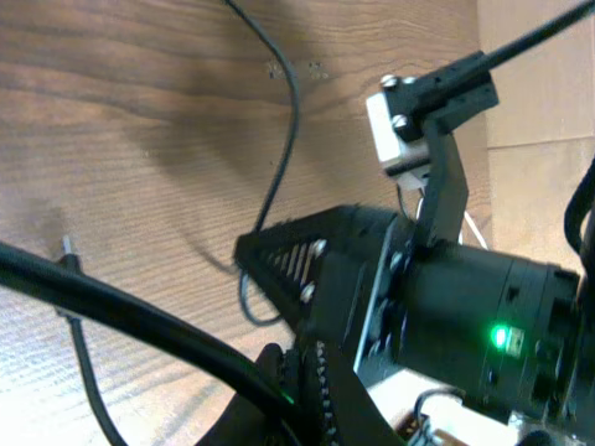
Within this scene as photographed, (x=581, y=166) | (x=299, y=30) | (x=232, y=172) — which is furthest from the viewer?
(x=581, y=166)

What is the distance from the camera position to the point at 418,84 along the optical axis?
6.76 inches

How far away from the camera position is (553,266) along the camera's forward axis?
0.14m

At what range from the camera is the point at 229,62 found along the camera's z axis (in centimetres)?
31.3

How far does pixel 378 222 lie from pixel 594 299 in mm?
68

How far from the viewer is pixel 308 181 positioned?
1.251 feet

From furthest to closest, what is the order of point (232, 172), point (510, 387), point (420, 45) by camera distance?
point (420, 45), point (232, 172), point (510, 387)

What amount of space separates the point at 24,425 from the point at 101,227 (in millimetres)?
113

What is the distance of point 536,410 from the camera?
0.405 feet

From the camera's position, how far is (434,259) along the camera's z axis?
15.1 cm

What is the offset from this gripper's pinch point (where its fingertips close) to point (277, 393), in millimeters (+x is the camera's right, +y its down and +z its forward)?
(-3, -6, -29)

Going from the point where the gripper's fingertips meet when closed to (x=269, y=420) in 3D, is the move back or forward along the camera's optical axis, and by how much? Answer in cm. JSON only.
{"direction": "back", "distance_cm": 3.2}

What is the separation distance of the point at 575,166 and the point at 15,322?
0.77m

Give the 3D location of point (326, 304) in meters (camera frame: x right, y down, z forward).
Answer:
(0.010, 0.028, 0.140)

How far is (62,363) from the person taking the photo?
0.749 feet

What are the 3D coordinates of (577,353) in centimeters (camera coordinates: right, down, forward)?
(8.3, 3.9, 11.8)

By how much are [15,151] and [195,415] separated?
8.22 inches

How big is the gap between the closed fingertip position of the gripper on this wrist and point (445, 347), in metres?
0.07

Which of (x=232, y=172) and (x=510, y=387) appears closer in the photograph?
(x=510, y=387)

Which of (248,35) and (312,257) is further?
(248,35)

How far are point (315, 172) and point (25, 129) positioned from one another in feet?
0.78

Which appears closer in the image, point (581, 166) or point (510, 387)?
point (510, 387)

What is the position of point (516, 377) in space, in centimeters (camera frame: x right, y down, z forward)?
(6.9, 4.9, 12.5)

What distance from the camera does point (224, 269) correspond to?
0.31 metres

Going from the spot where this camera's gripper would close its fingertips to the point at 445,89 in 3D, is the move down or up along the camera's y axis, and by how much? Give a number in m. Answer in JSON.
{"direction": "up", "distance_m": 0.091}

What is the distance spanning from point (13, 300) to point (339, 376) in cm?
20.9

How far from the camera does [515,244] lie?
0.74 metres
